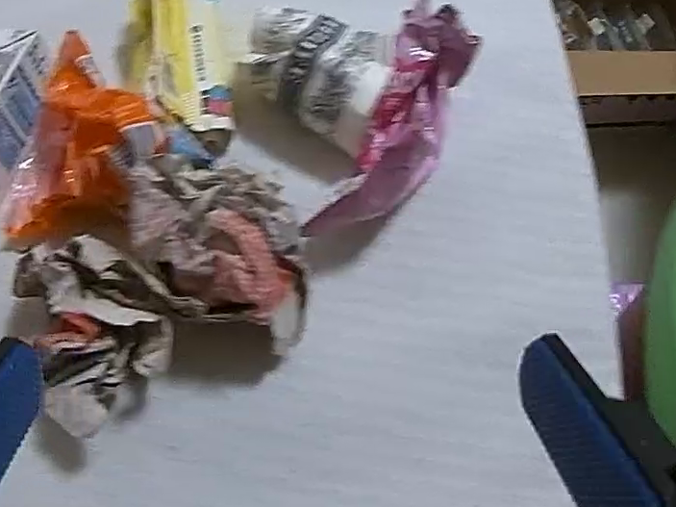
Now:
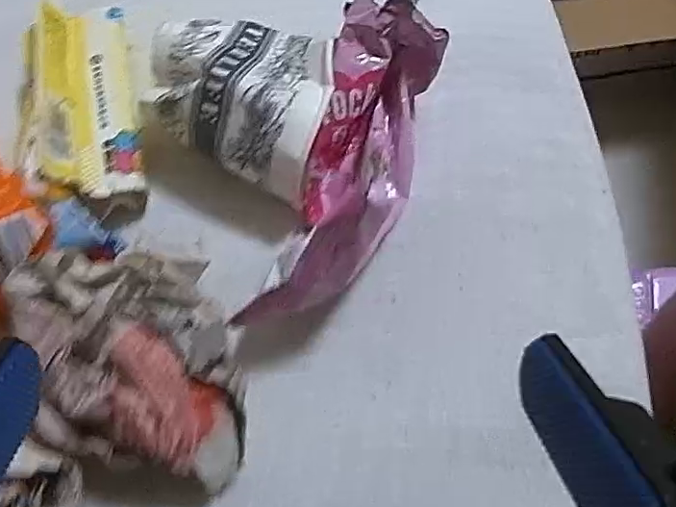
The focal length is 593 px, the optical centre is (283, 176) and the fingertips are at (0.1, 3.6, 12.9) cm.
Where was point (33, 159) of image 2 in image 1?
[152, 90]
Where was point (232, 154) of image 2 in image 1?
[310, 107]
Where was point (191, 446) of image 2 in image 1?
[271, 304]
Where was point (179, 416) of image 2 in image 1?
[266, 278]
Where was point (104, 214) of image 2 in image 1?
[202, 141]
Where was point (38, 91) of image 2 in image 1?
[155, 42]
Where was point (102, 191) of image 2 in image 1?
[199, 126]
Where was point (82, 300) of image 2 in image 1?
[192, 193]
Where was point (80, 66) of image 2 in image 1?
[182, 32]
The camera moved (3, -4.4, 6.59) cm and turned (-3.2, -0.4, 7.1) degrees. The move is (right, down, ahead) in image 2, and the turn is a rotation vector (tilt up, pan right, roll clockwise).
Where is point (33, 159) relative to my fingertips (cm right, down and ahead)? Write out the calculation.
Match in image 1: (152, 90)
Lens distortion: too large to triangulate
Depth ≈ 22.1 cm
Right of the camera ≈ -10.0 cm
Down from the camera ≈ -0.7 cm
From the fingertips = (right, down, depth) − fingertips = (-10.0, -0.7, 22.1) − (0.1, 3.6, 12.9) = (-10.1, -4.3, 9.2) cm
If I closed now, would that point be between the fingertips? no
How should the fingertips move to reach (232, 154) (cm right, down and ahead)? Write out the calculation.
Match in image 1: (310, 107)
Lens distortion: small
With the camera's turn undone = (310, 107) rotated by (3.2, 0.4, -7.1) degrees = (304, 70)
Parallax in y = 70 − 154 = -84 px
Pixels from centre = 70 − 176 = -106 px
Depth = (focal length × move down − pixels from centre × move ahead) / parallax = (593 × (-4.4) − (-106) × 6.59) / (-84) = (-2609.2 − (-698.54)) / (-84) = -1910.66 / (-84) = 22.7 cm
Right of the camera = (x − centre x) × depth / focal length = (232 − 283) × 22.7 / 593 = -2.0 cm
Down from the camera = (y − centre y) × depth / focal length = (154 − 176) × 22.7 / 593 = -0.8 cm
From the fingertips = (right, down, depth) − fingertips = (-2.0, -0.8, 22.7) − (0.1, 3.6, 12.9) = (-2.1, -4.4, 9.8) cm
If I closed now, would that point be between the fingertips? no
